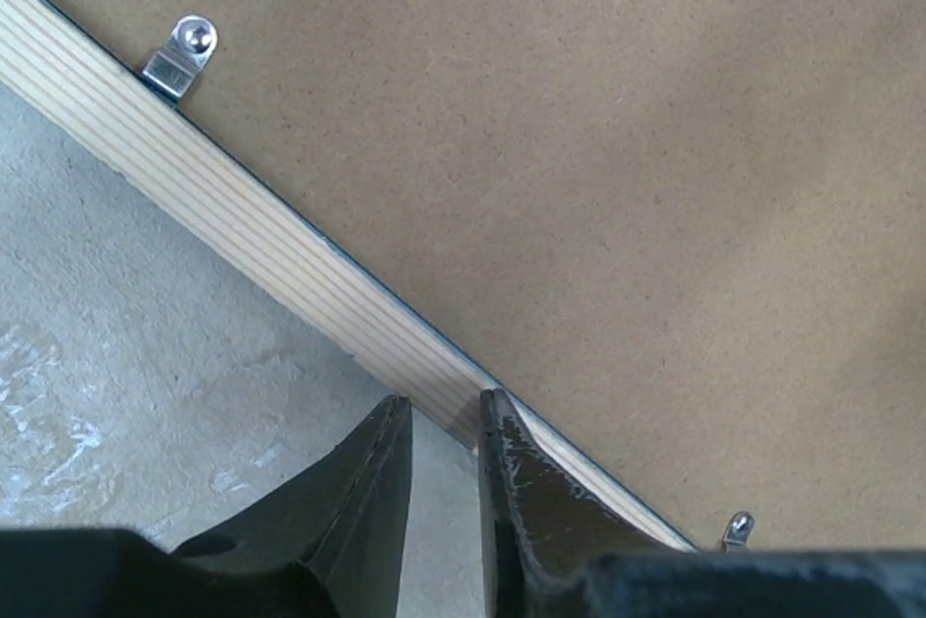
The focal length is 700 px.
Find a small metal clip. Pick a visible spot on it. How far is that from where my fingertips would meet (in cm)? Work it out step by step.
Where the fingertips would meet: pixel (445, 406), depth: about 14.8 cm
Small metal clip: pixel (175, 64), depth: about 13.1 cm
Forward = object depth - fingertip depth = 13.1 - 14.8 = -1.7 cm
Right of the fingertips: about -5.0 cm
Down from the fingertips: about -6.7 cm
Total distance = sqrt(forward^2 + right^2 + down^2) = sqrt((-1.7)^2 + (-5.0)^2 + (-6.7)^2) = 8.5 cm
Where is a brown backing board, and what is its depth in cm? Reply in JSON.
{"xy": [724, 138], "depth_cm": 16.5}
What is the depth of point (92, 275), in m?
0.141
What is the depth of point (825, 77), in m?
0.168
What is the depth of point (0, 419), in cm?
14.1
